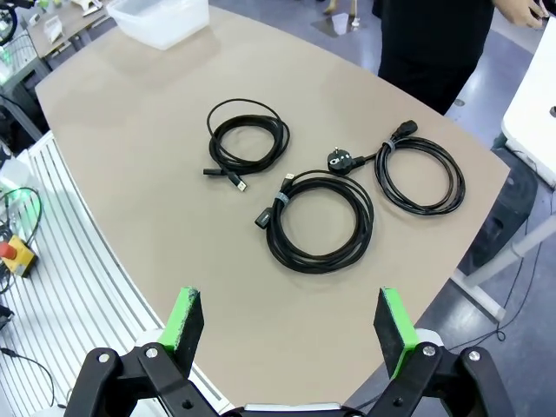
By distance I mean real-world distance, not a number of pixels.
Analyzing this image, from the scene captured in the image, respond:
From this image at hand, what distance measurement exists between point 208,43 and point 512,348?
1670 millimetres

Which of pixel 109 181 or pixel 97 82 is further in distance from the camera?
pixel 97 82

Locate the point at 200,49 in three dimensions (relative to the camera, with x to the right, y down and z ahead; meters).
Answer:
(-0.199, -0.414, 0.692)

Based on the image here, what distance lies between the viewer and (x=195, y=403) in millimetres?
72

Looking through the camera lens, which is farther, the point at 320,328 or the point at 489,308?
the point at 489,308

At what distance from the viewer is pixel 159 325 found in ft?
1.792

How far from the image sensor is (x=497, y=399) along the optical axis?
0.061 m

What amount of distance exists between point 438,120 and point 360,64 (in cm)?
169.5

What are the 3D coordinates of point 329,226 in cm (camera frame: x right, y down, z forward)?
(7.2, 1.5, 45.0)

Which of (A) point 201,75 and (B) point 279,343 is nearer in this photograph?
(B) point 279,343

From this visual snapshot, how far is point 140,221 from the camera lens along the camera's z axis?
481 mm

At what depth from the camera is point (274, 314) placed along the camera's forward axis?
1.311 feet

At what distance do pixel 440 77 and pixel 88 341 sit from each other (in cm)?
109.2

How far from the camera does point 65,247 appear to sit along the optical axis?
0.640m

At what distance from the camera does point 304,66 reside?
24.47 inches

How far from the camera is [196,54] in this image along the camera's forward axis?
2.246 ft

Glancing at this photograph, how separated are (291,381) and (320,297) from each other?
0.387 feet

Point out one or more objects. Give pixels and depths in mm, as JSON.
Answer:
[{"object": "round plug", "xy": [340, 161], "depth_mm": 460}, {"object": "strap", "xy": [282, 199], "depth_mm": 455}]
